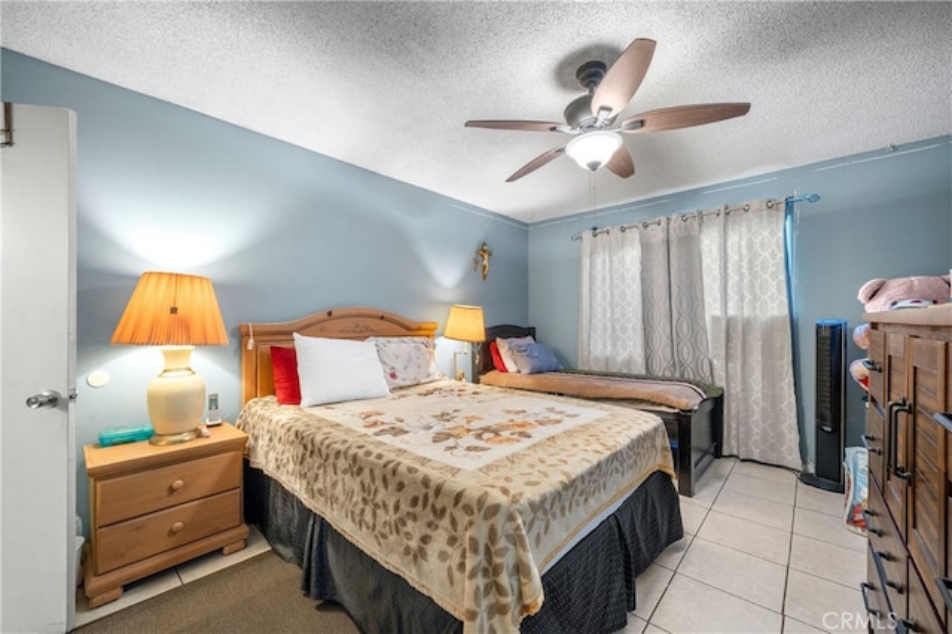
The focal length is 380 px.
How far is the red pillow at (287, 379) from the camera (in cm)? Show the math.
Opposite edges: (282, 346), (288, 405)
Actual size ≈ 35.9 cm
Size in the image = √((288 − 282)² + (405 − 346)²) = 59 px
Distance = focal length × actual size ÷ size in the image = 380 × 35.9 ÷ 59 = 231.2 cm
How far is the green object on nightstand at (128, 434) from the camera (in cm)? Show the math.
Opposite edges: (97, 439), (153, 431)
Actual size ≈ 28.0 cm
Size in the image = √((153 − 97)² + (439 − 431)²) = 57 px
Distance = focal length × actual size ÷ size in the image = 380 × 28.0 ÷ 57 = 186.7 cm
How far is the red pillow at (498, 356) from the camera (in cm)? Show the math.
Opposite edges: (491, 340), (503, 372)
Actual size ≈ 34.8 cm
Size in the image = √((503 − 491)² + (372 − 340)²) = 34 px
Distance = focal length × actual size ÷ size in the image = 380 × 34.8 ÷ 34 = 388.9 cm
